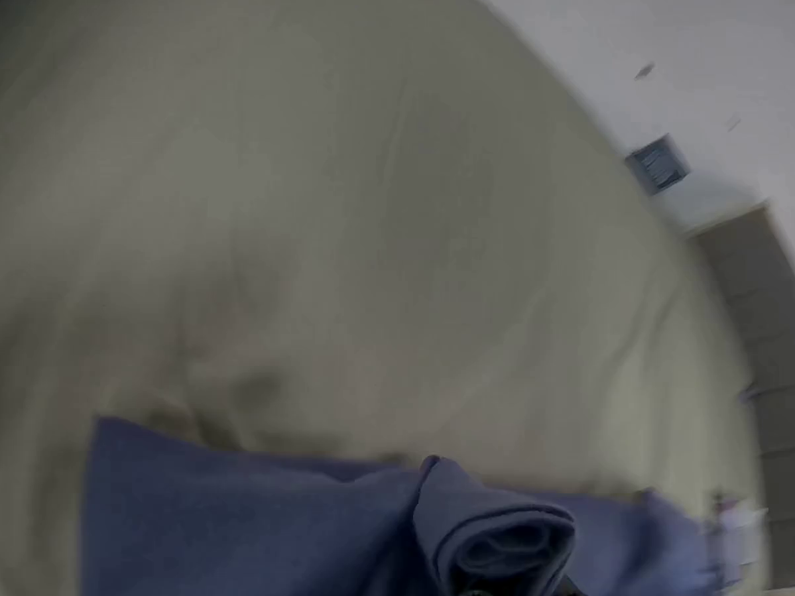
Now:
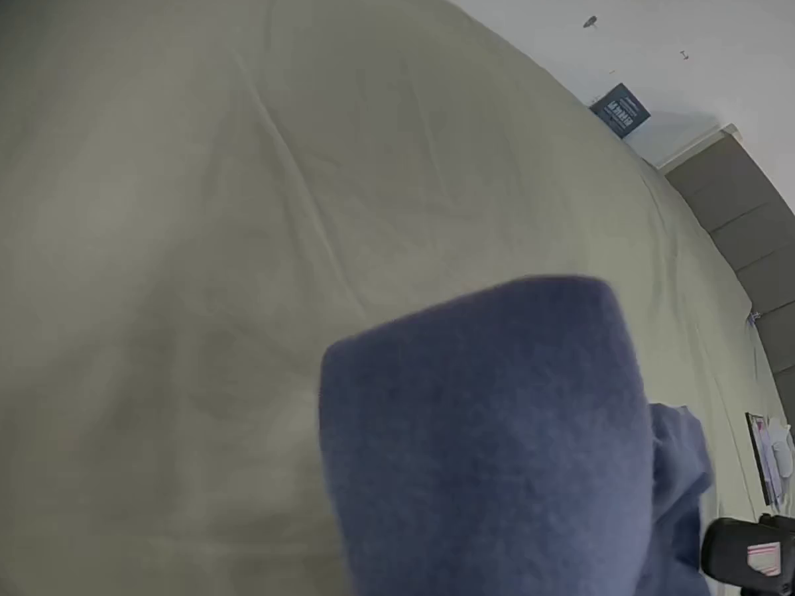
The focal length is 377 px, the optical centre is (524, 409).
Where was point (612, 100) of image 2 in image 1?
[655, 150]
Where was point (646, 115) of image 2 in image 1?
[687, 172]
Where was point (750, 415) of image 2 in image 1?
[713, 493]
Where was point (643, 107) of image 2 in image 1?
[685, 164]
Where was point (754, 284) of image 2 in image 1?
[757, 360]
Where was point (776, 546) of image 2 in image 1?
out of view
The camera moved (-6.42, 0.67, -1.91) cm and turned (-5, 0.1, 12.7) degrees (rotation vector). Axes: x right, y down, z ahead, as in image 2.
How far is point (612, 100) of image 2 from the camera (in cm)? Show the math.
Same point in image 1: (655, 150)
Lens distortion: too large to triangulate
Estimated depth ≈ 86.9 cm
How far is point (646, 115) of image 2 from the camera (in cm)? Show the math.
Same point in image 1: (687, 172)
Lens distortion: too large to triangulate
Estimated depth ≈ 92.7 cm
